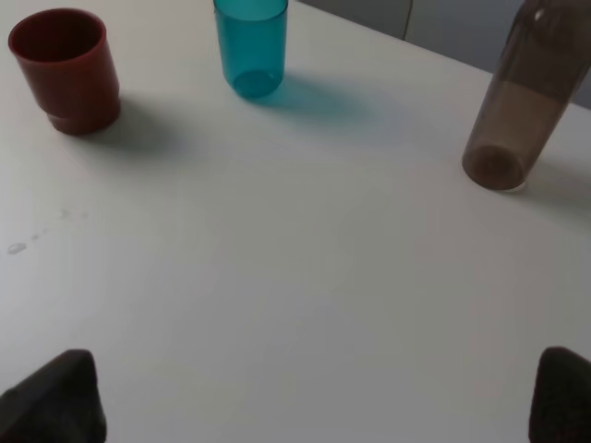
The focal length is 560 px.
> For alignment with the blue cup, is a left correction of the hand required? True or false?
True
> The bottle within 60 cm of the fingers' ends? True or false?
True
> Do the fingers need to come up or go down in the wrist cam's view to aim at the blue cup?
up
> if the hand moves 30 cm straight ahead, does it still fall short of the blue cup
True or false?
True
